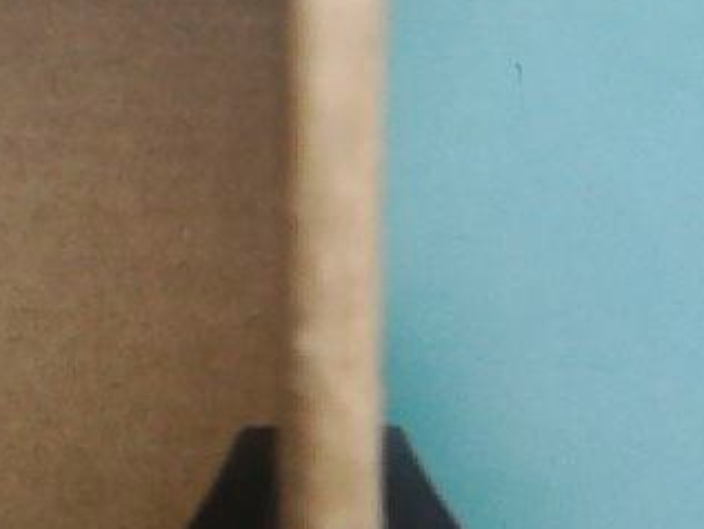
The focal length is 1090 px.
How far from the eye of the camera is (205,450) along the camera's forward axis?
149 mm

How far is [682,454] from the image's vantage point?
360mm

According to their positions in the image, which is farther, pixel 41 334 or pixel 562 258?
pixel 562 258

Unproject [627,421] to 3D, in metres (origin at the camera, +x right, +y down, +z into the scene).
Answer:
(0.089, 0.051, 0.363)

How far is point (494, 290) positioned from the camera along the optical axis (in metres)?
0.38

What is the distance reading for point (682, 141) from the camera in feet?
1.25

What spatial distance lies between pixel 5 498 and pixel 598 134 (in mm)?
284

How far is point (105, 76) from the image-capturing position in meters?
0.14

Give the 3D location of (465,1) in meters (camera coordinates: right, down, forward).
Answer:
(0.041, -0.096, 0.399)

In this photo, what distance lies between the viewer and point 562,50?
15.43 inches

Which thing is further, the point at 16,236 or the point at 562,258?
the point at 562,258

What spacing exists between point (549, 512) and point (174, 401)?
238 mm

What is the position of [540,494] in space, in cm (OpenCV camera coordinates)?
(6.1, 7.4, 36.0)

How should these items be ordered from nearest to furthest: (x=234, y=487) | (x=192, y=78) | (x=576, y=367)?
(x=234, y=487), (x=192, y=78), (x=576, y=367)

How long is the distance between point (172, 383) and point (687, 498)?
0.25 metres

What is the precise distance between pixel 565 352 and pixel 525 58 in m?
0.10

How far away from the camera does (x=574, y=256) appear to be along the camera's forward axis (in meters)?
0.38

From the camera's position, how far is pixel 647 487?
359mm

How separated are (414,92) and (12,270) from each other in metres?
0.27

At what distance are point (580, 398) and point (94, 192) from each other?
0.26 metres

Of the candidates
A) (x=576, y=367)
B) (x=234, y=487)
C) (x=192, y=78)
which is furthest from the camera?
(x=576, y=367)

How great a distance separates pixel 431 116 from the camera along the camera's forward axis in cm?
39.1

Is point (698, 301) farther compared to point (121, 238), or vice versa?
point (698, 301)
